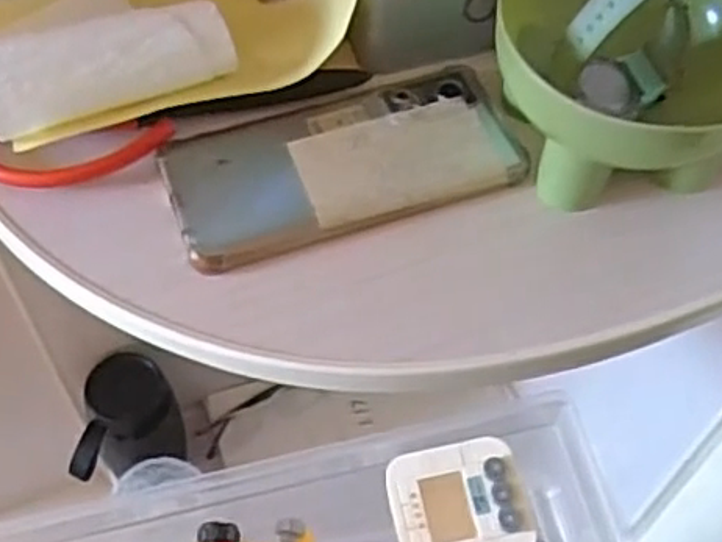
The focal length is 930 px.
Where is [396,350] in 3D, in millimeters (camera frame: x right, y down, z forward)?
(15, 34, 401)

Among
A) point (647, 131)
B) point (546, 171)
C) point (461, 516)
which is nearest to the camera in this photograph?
point (461, 516)

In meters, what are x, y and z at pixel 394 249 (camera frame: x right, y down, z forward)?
(0.015, -0.010, 0.424)

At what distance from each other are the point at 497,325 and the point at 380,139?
0.109 m

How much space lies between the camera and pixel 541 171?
0.443 meters

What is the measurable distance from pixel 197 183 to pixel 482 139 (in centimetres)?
13.8

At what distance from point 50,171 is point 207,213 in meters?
0.085

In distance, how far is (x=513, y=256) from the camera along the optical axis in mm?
430

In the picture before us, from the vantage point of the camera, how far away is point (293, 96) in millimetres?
462

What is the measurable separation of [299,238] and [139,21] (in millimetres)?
134

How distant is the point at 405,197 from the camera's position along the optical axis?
1.419ft

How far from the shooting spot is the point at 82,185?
0.443 metres

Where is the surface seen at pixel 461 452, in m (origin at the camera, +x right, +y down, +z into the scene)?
(0.033, 0.059, 0.304)

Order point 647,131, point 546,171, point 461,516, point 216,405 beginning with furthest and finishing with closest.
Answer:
point 216,405 > point 546,171 > point 647,131 > point 461,516

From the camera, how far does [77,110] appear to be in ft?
1.410

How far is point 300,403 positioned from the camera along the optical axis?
84.8 centimetres

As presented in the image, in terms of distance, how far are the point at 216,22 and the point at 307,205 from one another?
0.345 ft

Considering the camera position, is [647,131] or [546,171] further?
[546,171]

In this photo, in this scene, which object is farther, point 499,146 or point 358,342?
point 499,146

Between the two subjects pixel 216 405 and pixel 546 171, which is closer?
pixel 546 171

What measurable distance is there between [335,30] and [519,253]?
0.462 feet

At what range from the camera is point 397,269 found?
41.9 cm

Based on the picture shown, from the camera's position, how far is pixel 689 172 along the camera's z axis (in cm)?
44.3
